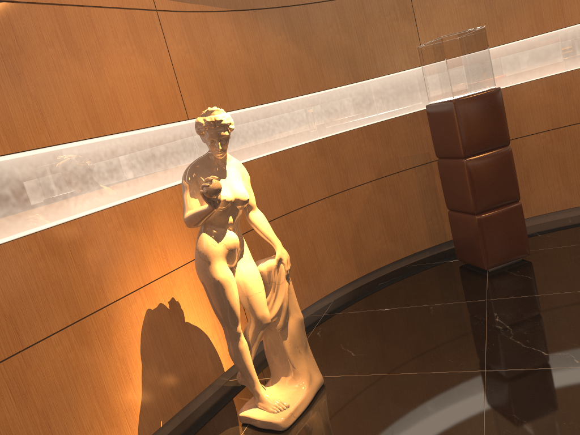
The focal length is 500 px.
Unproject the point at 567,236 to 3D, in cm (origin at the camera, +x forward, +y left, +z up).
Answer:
(466, -258, -18)

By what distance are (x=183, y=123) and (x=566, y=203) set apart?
3932mm

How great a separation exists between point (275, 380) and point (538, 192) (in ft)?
11.5

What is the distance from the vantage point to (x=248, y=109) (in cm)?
398

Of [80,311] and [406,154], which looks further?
[406,154]

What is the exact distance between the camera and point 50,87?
8.82 feet

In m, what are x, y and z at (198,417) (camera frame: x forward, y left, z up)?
(3.22, 0.59, -1.29)

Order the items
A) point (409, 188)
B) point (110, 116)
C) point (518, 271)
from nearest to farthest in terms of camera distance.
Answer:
point (110, 116), point (518, 271), point (409, 188)

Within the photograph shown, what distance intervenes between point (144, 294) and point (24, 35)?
1554mm

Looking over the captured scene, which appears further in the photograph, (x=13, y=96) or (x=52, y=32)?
(x=52, y=32)

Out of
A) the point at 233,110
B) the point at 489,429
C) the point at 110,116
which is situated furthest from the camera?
the point at 233,110

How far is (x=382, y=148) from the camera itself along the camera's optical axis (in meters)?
4.78

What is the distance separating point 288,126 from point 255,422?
239 cm

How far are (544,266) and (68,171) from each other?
3637mm

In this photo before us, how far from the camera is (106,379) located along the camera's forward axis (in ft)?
9.07

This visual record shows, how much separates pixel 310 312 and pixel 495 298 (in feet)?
5.01

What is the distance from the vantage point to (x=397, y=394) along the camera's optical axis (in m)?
2.90

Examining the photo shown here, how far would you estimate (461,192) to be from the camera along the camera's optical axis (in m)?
4.26

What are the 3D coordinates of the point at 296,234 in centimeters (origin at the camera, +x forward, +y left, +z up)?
(428, -6, -15)

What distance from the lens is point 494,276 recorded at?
420cm

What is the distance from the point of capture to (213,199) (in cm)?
248

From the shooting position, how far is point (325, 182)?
14.8ft

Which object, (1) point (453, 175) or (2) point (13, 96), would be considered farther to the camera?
(1) point (453, 175)
